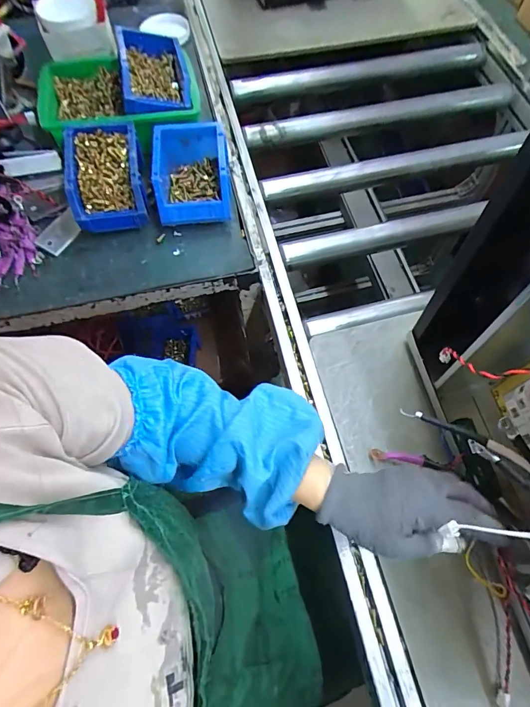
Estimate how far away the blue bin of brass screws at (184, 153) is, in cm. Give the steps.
Opposite edges: (193, 122), (193, 225)
Real size: about 16.0 cm
Apparent size = 225 - 122 = 103 px
Focal length: about 390 px
Distance = focal length * real size / apparent size = 390 * 16.0 / 103 = 60.6 cm
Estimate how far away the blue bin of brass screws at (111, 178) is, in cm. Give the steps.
Opposite edges: (106, 124), (106, 233)
Real size: about 16.7 cm
Apparent size = 233 - 124 = 109 px
Distance = focal length * real size / apparent size = 390 * 16.7 / 109 = 59.8 cm
